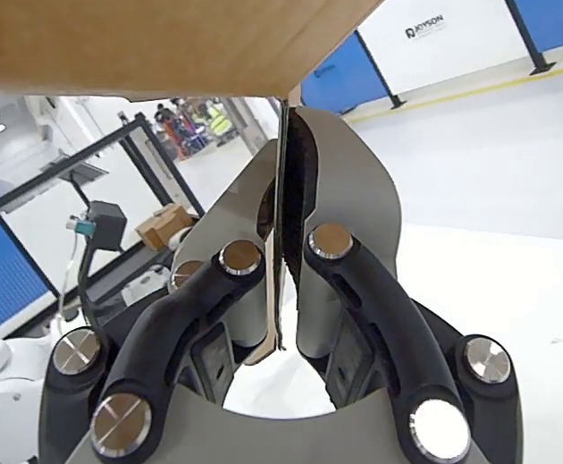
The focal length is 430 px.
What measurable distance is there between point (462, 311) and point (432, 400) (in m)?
0.462

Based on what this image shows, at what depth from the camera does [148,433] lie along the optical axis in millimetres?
62

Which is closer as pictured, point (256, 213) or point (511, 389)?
point (511, 389)

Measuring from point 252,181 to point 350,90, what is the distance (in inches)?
168.75

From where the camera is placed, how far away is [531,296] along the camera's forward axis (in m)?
0.449

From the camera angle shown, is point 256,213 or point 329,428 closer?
point 329,428

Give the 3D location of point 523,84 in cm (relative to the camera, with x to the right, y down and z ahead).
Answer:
(155.0, -92.1, 259.4)

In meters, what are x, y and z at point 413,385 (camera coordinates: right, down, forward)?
(0.019, 0.023, 0.069)

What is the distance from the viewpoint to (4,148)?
4.297 metres

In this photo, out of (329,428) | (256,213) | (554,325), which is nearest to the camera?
(329,428)

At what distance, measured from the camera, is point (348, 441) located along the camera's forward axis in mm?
64

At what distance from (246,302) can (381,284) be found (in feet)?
0.087

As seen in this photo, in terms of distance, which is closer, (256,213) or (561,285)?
(256,213)

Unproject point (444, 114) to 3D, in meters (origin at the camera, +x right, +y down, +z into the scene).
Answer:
(1.106, -0.790, 2.898)

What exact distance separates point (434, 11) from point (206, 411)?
3493mm

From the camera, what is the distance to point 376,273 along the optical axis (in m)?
0.085

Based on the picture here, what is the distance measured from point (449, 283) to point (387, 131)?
292.2 cm

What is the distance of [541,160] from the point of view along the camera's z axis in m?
1.800

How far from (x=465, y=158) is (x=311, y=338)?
234.2 centimetres

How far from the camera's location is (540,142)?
1.916m

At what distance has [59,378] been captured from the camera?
74 mm

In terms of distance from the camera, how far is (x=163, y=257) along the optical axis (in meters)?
1.381

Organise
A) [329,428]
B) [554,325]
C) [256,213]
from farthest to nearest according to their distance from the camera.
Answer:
[554,325]
[256,213]
[329,428]
